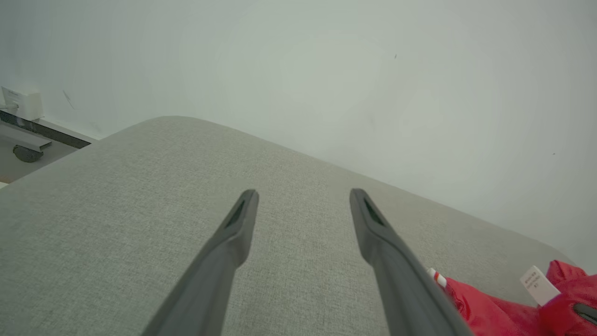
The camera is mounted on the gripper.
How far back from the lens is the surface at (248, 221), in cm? ~8.8 cm
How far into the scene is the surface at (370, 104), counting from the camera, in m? ~0.607 m
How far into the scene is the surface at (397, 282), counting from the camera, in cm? ~6.2 cm
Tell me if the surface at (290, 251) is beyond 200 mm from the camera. yep
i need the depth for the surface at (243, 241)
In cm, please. ~8.2 cm
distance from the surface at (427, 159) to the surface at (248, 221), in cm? ~69.7 cm
